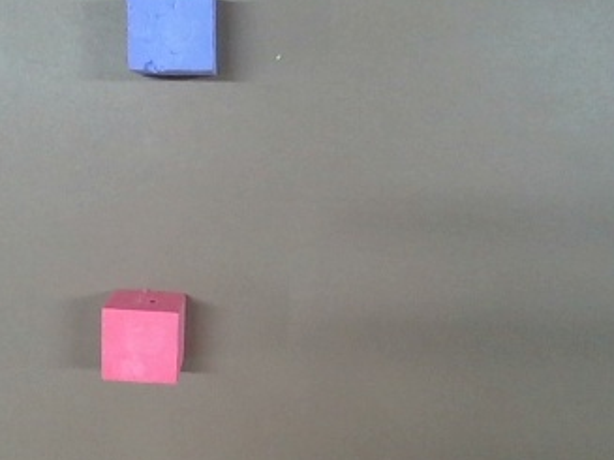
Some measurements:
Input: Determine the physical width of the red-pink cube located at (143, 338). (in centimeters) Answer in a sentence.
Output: My estimate is 6.6 cm.
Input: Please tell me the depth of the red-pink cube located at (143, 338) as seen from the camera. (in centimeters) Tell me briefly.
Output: 56.4 cm from the camera.
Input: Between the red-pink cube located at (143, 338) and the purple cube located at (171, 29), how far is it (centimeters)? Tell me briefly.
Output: 23.0 cm
